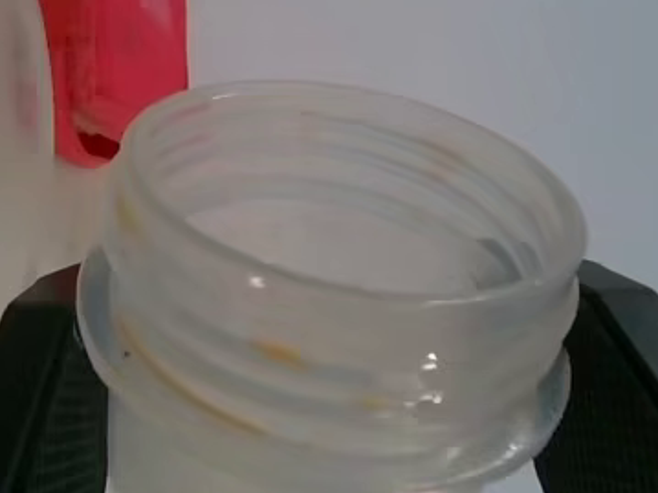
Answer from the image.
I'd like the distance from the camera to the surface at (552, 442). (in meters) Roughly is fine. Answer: roughly 0.08 meters
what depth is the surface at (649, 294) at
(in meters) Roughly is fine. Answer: roughly 0.08 meters
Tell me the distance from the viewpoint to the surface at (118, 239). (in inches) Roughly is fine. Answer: roughly 3 inches
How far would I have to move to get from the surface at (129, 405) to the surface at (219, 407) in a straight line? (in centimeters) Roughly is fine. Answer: roughly 1 centimeter
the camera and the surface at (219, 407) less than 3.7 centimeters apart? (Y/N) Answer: N
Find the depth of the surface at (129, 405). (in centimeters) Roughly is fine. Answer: roughly 7 centimeters
